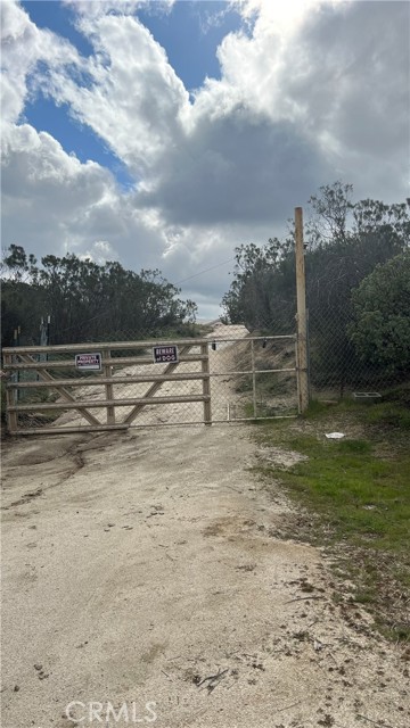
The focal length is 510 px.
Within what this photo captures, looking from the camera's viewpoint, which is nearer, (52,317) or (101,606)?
(101,606)

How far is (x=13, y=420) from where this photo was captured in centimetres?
909

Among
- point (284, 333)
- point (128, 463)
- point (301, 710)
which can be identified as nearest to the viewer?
point (301, 710)

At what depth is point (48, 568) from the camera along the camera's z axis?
401 cm

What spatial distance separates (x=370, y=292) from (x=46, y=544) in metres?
6.42

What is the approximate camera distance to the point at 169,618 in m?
3.10

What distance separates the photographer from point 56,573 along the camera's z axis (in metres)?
3.90

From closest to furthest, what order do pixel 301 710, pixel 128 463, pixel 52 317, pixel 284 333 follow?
pixel 301 710 < pixel 128 463 < pixel 284 333 < pixel 52 317

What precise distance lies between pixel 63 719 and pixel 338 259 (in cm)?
1022

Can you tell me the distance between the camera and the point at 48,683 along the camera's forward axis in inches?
106

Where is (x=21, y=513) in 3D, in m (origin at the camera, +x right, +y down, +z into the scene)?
(-1.96, 1.60, 5.43)

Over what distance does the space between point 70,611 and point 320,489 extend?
3.07 m

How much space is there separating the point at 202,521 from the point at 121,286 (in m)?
24.1

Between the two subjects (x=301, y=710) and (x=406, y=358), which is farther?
(x=406, y=358)

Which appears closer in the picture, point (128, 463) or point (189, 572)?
point (189, 572)

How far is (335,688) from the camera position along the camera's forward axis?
2.44m

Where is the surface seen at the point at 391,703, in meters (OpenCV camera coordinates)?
(0.86, 1.56, 2.35)

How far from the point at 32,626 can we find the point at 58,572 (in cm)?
69

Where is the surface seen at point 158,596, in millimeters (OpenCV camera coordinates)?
(-304, 1535, 3359)

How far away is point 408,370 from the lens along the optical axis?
9164 mm

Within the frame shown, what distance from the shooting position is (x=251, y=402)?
11.6 m

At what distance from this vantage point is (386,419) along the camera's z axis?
323 inches

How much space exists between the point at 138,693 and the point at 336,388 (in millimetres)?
8520
